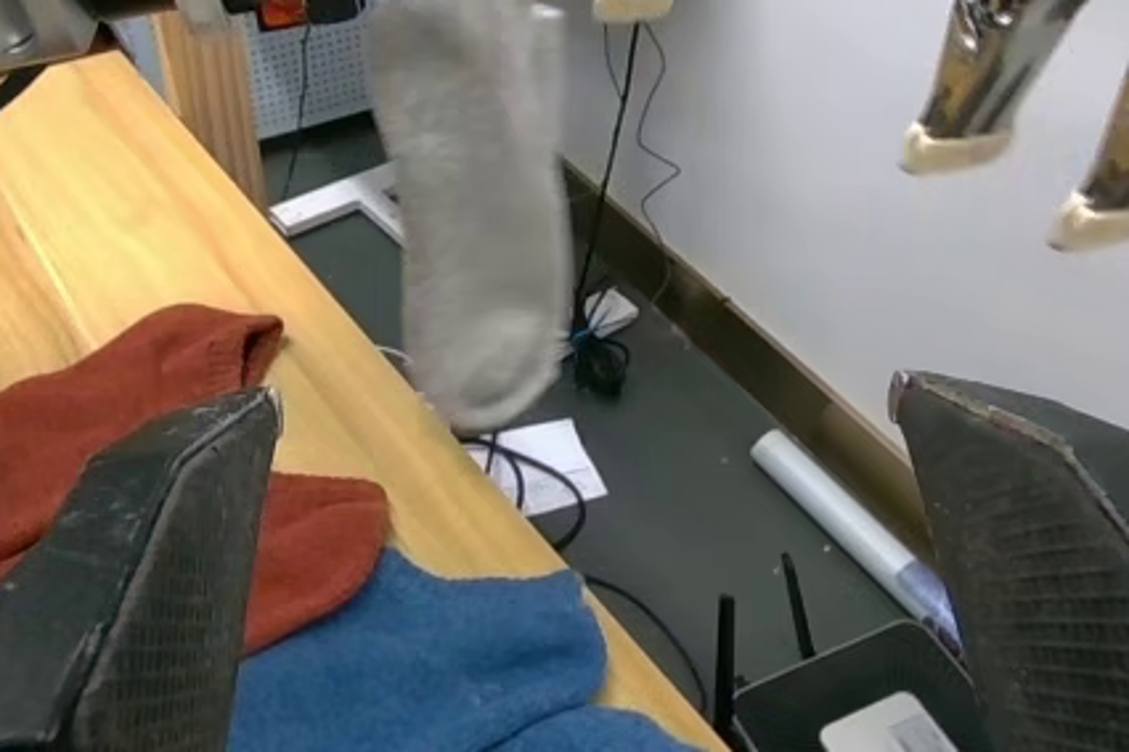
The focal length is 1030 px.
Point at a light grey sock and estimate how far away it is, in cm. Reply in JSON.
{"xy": [462, 54], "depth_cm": 29.5}
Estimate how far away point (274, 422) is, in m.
0.105
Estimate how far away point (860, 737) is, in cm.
92.6
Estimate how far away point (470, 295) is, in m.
0.355
